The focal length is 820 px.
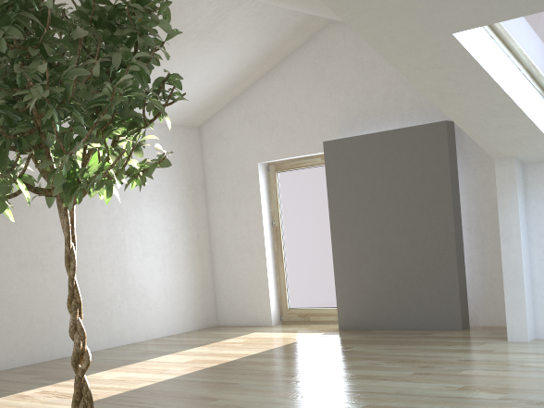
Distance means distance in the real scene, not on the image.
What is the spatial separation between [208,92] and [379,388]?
18.4 feet

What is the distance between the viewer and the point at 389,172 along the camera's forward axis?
364 inches

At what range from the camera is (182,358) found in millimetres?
8439

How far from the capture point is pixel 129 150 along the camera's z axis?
226cm

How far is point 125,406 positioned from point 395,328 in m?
4.00

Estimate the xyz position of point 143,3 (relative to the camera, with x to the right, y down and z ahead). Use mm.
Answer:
(-337, -524, 2215)

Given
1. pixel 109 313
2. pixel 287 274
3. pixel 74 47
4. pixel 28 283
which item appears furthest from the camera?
pixel 287 274

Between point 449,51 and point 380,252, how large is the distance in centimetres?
365

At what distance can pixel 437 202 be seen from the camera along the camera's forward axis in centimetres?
889

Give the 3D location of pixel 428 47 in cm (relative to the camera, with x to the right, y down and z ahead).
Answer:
(114, -113, 608)

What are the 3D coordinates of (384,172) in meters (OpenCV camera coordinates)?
(1.26, -0.35, 9.29)

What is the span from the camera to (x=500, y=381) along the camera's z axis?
5.83m

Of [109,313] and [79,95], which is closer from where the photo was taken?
[79,95]

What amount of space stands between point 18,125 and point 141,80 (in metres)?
0.32

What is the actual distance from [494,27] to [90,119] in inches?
191

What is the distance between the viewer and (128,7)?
218 cm

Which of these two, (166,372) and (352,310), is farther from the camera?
(352,310)

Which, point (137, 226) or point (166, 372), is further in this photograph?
point (137, 226)

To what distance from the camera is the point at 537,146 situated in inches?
289

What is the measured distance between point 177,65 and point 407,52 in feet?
13.2

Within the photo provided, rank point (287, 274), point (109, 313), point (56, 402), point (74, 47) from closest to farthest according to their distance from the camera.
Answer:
point (74, 47) < point (56, 402) < point (109, 313) < point (287, 274)

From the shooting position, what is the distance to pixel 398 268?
30.2 ft

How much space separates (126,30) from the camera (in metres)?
2.17
